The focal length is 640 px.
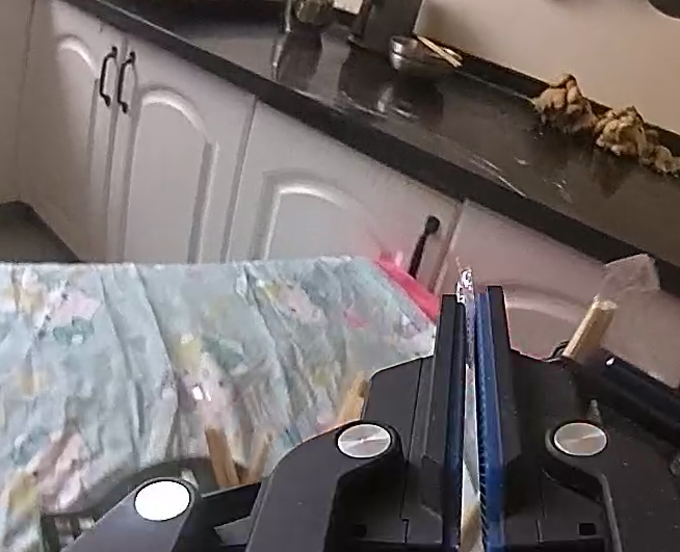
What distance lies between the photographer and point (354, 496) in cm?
7.9

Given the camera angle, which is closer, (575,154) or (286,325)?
(286,325)

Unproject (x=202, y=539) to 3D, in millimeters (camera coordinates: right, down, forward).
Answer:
(-18, 33, 74)

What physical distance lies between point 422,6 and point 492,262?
79.2cm

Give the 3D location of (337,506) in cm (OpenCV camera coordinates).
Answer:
(-0.1, 2.8, 7.4)

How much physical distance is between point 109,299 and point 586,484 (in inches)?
25.88

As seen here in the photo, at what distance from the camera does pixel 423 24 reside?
4.491ft

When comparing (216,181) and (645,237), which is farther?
(216,181)

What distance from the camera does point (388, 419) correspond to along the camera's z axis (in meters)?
0.09

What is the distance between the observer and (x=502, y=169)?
0.82 m

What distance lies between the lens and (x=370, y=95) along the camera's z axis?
98.2 centimetres

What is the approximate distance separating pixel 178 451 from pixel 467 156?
1.761 feet

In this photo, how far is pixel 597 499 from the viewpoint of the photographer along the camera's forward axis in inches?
2.87

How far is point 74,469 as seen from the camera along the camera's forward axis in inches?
18.69

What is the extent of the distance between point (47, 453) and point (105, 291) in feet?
0.79

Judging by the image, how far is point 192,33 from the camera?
42.06 inches

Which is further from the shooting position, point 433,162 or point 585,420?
point 433,162

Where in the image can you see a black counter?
(462,128)
